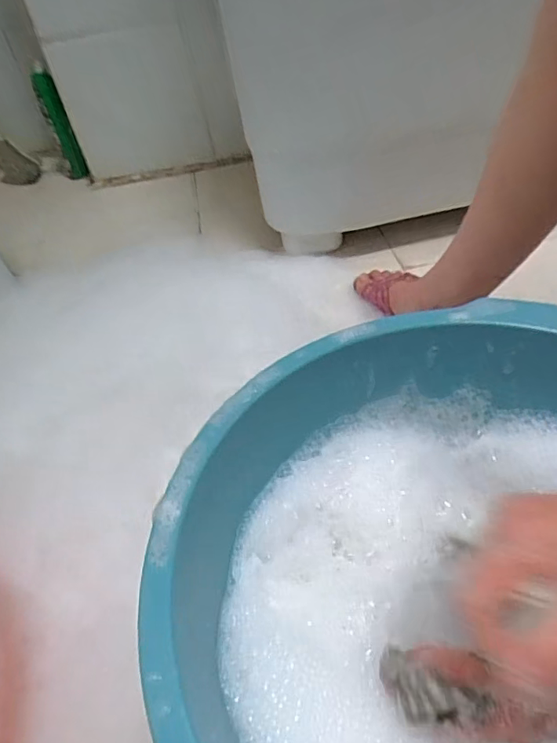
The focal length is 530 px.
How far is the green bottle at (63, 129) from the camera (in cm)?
102.4
